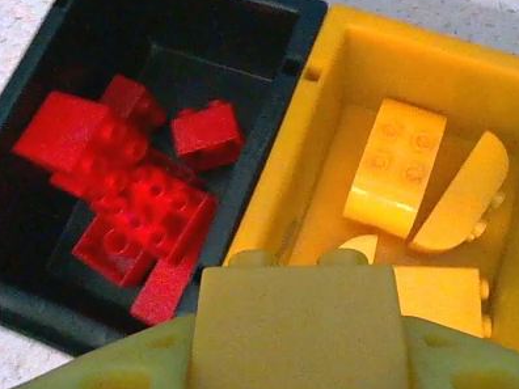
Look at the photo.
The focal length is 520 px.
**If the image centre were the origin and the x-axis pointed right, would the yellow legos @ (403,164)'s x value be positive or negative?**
positive

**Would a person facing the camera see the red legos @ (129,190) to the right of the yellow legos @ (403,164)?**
yes

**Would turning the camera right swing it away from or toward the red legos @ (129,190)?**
away from

